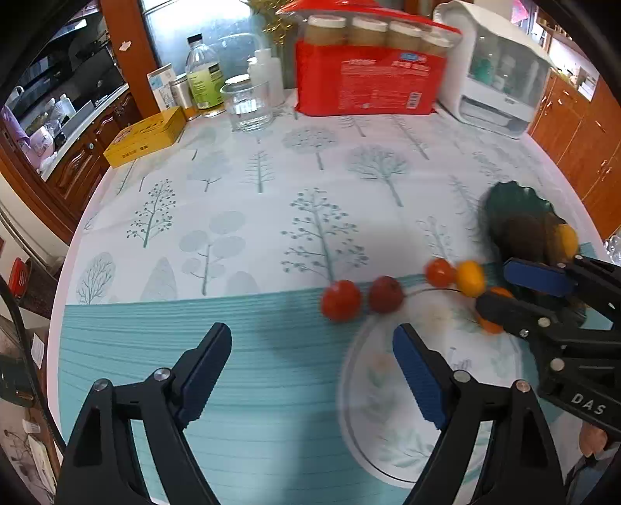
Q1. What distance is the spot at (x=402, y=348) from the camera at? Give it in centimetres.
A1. 10.1 centimetres

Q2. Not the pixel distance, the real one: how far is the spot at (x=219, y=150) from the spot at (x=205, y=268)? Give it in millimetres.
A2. 217 millimetres

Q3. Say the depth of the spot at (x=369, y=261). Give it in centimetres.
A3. 23.1 centimetres

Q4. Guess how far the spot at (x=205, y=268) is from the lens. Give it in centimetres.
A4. 23.5 centimetres

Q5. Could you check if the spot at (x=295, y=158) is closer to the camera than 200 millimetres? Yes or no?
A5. no

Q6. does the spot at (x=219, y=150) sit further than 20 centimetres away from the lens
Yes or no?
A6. yes

